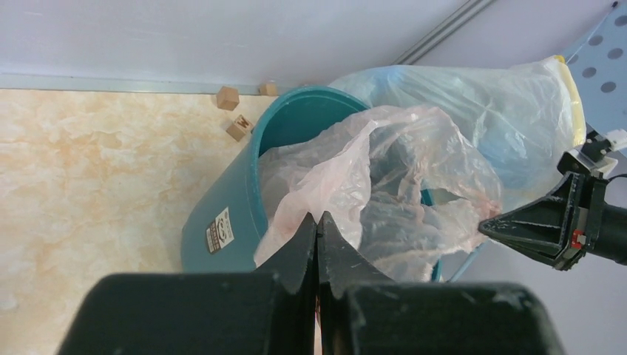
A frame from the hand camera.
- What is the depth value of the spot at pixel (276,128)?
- 34 centimeters
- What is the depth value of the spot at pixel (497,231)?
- 36 centimeters
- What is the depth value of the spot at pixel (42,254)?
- 35 centimeters
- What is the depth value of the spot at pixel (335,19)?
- 60 centimeters
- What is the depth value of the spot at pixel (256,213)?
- 23 centimeters
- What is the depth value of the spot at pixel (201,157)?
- 53 centimeters
